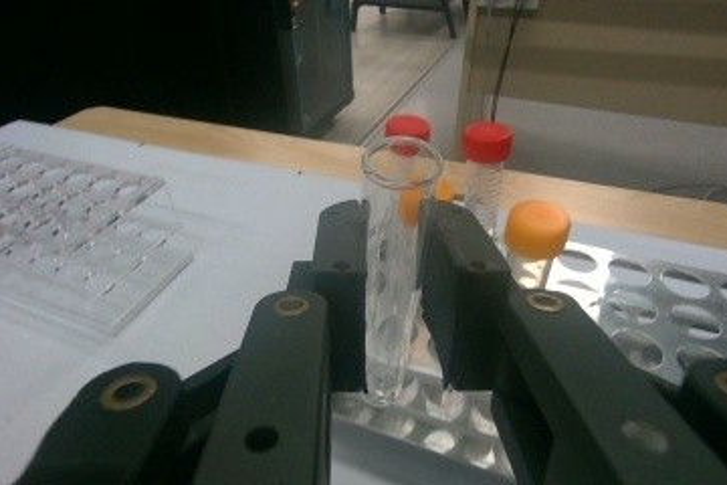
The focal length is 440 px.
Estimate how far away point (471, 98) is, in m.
1.494
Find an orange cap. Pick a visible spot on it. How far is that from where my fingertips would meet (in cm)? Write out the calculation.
Where the fingertips would meet: at (395, 267), depth ≈ 11.2 cm
Orange cap: at (538, 219), depth ≈ 15.1 cm
Forward = object depth - fingertip depth = 15.1 - 11.2 = 3.9 cm
Right of the fingertips ≈ 5.2 cm
Down from the fingertips ≈ -1.4 cm
Straight-line distance = √(forward² + right² + down²) = √(3.9² + 5.2² + (-1.4)²) = 6.6 cm
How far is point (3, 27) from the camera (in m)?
1.009
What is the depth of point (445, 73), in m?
2.608
